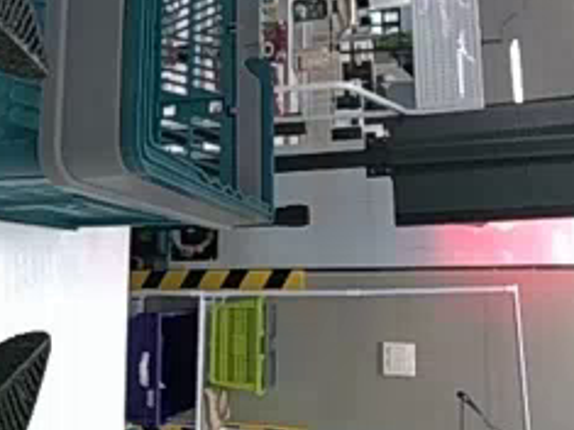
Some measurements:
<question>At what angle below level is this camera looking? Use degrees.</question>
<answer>12°</answer>
